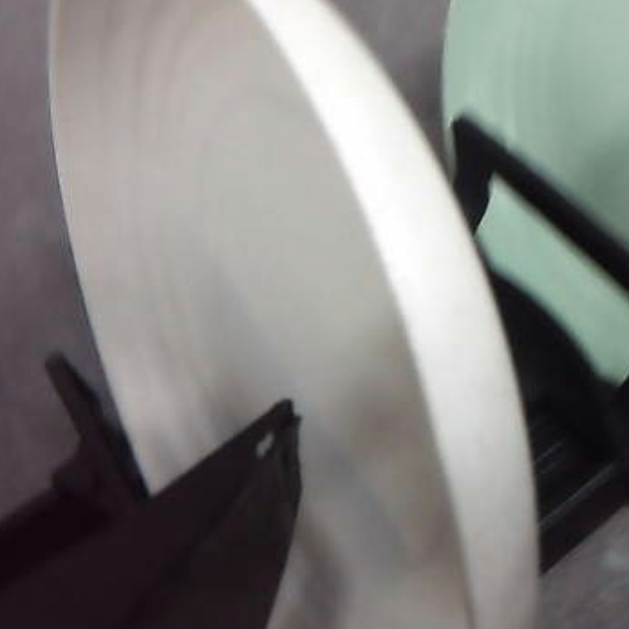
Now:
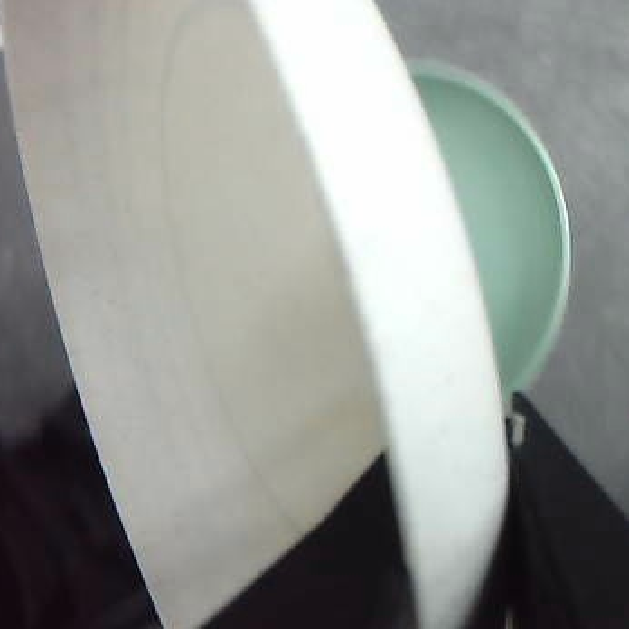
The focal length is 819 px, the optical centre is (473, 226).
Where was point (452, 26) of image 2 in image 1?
out of view
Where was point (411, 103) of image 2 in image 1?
moved
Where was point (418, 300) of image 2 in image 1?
moved
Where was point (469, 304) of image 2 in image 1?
moved
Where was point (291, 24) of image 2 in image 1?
moved
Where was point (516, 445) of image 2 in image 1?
on the gripper
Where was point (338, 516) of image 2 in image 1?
on the gripper
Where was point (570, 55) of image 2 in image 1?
out of view
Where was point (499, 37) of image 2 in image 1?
out of view
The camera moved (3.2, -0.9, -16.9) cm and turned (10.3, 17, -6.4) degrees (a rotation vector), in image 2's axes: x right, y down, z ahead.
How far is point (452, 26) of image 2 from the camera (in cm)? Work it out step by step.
Same point in image 1: out of view, so can't triangulate
Estimated depth: about 80.0 cm
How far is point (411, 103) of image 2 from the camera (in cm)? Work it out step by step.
Same point in image 1: it moved, so can't triangulate
Estimated depth: about 8.4 cm
